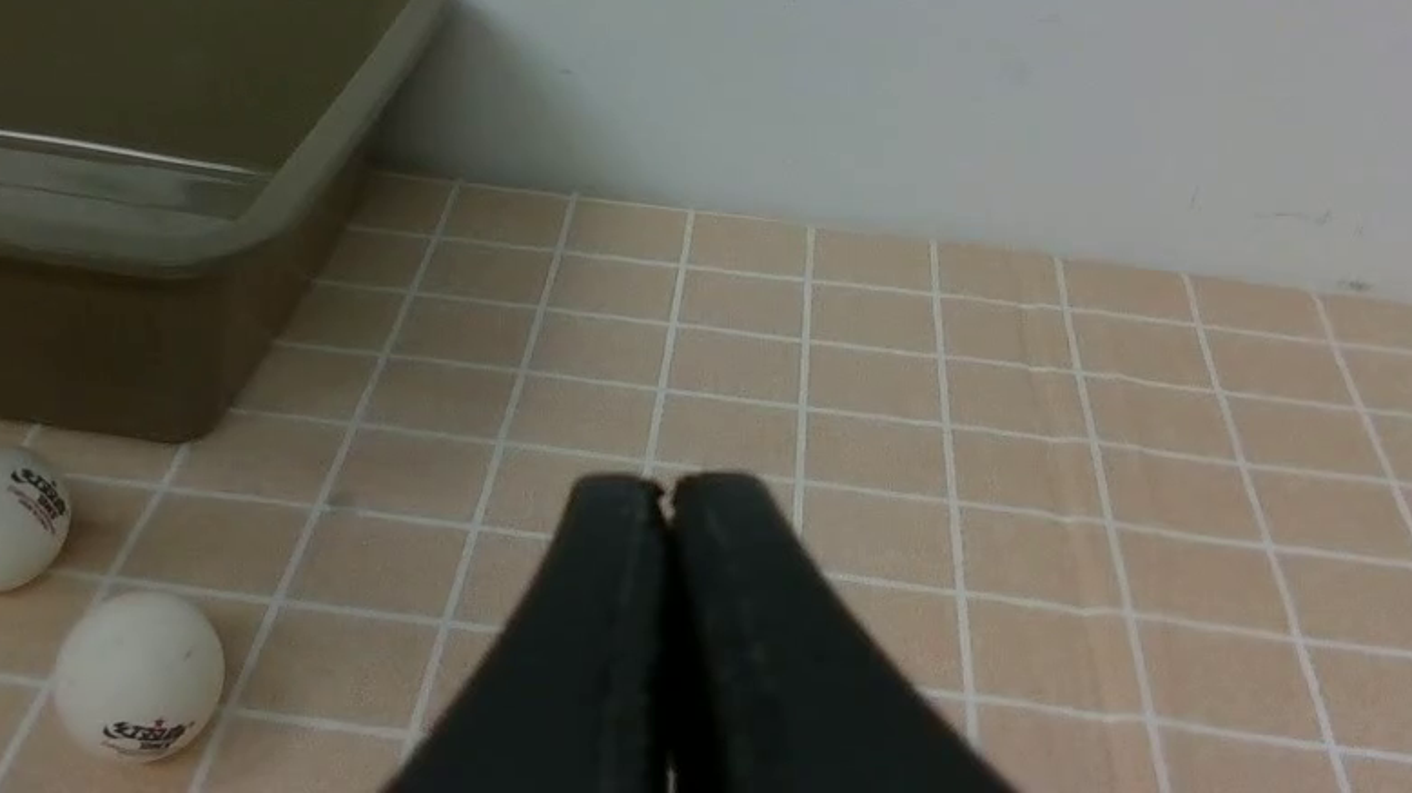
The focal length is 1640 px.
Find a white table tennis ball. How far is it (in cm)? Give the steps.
Location: (138, 663)
Endpoints: (55, 676), (222, 676)
Size in the image = 222 − 55 = 167 px
Actual size ≈ 3.9 cm
Distance = focal length × actual size / size in the image = 1640 × 3.9 / 167 = 38.3 cm
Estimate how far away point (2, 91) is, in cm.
67.5
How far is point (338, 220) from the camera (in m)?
0.622
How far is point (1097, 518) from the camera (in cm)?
51.7
